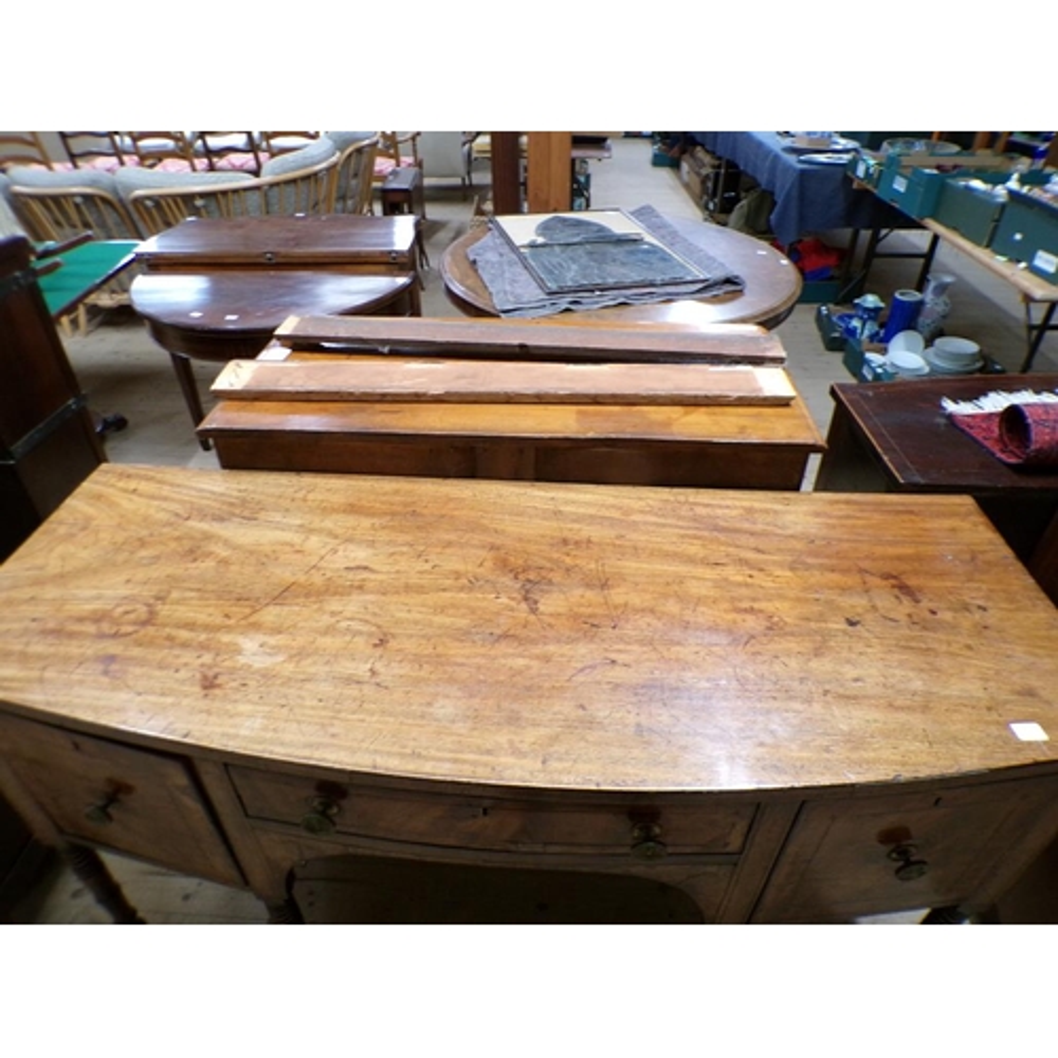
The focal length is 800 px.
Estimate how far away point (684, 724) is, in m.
1.157
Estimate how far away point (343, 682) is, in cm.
119.1
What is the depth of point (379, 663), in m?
1.211
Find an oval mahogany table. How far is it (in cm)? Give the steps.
Location: (703, 312)
Opposite edges: (445, 282), (800, 282)
Size in pixels = 800 - 445 = 355 px
True size ~ 96.8 cm
Distance from the camera = focal length * true size / size in pixels = 800 * 96.8 / 355 = 218.1 cm
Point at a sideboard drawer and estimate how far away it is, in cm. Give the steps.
Location: (498, 819)
Opposite edges: (244, 803), (748, 832)
Size in pixels = sqrt((748 - 244)**2 + (832 - 803)**2) = 505 px
True size ~ 76.1 cm
Distance from the camera = focal length * true size / size in pixels = 800 * 76.1 / 505 = 120.6 cm
